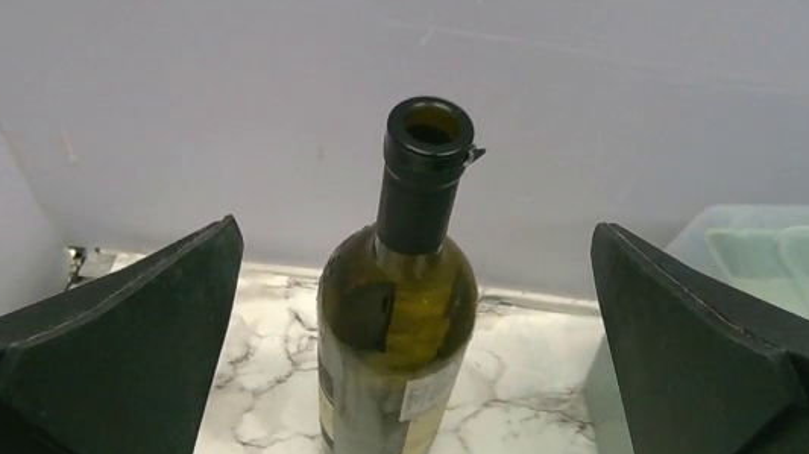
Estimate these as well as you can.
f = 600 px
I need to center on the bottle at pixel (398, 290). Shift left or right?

Left.

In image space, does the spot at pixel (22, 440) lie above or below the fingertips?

Below.

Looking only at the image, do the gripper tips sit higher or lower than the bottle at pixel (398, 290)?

Higher.

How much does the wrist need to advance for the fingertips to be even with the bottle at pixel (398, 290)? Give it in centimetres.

About 4cm.

